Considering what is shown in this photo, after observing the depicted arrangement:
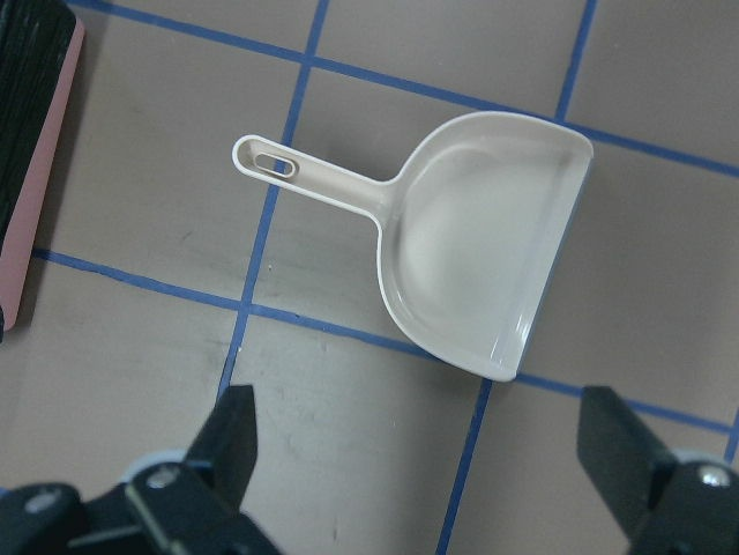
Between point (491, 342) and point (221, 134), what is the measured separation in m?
0.321

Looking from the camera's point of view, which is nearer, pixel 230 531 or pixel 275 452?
pixel 230 531

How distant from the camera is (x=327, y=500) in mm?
496

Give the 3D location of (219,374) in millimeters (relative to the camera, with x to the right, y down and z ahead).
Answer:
(-144, 91, 497)

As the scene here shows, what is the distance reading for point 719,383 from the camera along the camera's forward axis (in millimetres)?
500

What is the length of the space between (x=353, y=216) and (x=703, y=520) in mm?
431

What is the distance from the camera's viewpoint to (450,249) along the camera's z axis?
1.659 ft

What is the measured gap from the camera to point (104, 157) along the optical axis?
19.76 inches

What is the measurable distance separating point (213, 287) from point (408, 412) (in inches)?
8.52

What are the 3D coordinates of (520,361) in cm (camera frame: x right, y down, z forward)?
(13.6, 8.0, 49.9)

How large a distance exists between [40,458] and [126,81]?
36.4cm

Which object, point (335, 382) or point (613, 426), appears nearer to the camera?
point (613, 426)

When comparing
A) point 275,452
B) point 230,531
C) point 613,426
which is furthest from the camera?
point 275,452

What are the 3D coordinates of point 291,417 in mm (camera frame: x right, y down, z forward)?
(-77, 132, 497)

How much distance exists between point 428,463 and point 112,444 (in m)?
0.295

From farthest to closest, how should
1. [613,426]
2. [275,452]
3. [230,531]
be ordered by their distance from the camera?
[275,452] > [613,426] > [230,531]

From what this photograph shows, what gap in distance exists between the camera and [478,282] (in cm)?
50.4

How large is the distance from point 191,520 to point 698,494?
89 mm

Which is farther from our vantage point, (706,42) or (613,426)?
(706,42)

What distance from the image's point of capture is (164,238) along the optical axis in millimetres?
499

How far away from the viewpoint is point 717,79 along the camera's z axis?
50.4 cm

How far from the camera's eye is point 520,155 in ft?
1.672

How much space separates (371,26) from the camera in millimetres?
508
